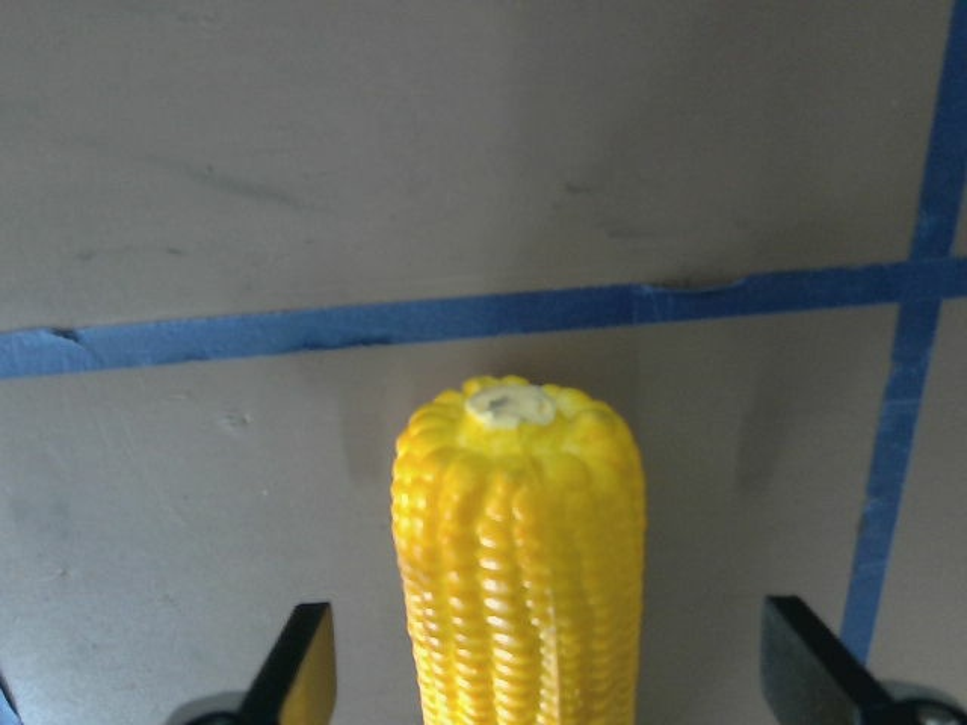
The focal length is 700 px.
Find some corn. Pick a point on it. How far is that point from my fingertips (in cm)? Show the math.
Where the fingertips would meet: at (541, 615), depth ≈ 16.0 cm
Corn: at (519, 479), depth ≈ 12.5 cm
Ahead = object depth − fingertip depth = 12.5 − 16.0 = -3.5 cm
Right of the fingertips ≈ -0.7 cm
Down from the fingertips ≈ -3.7 cm
Distance = √(ahead² + right² + down²) = √((-3.5)² + (-0.7)² + (-3.7)²) = 5.1 cm
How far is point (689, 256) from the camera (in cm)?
15.2
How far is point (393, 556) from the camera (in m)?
0.179
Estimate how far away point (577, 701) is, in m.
0.140
